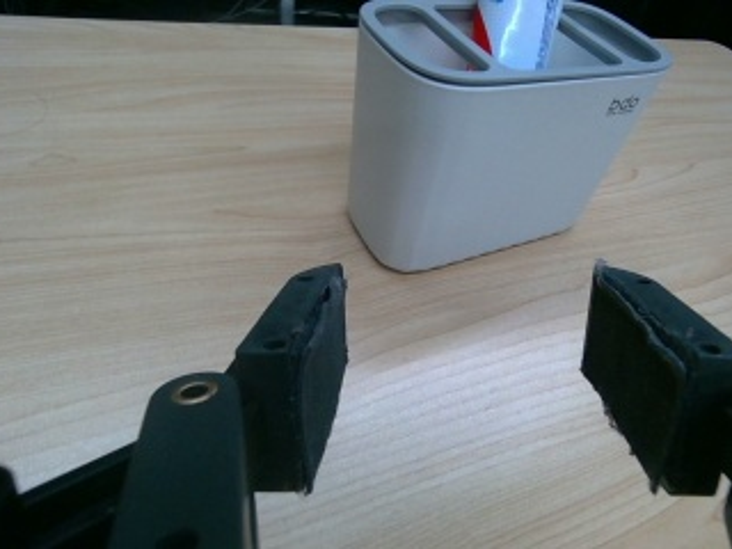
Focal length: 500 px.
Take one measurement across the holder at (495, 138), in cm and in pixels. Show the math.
Physical size ~ 14.2 cm
Opposite edges: (353, 136), (627, 136)
Apparent size = 627 - 353 = 274 px
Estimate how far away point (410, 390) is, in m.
0.223
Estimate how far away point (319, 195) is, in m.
0.295
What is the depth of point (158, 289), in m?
0.231
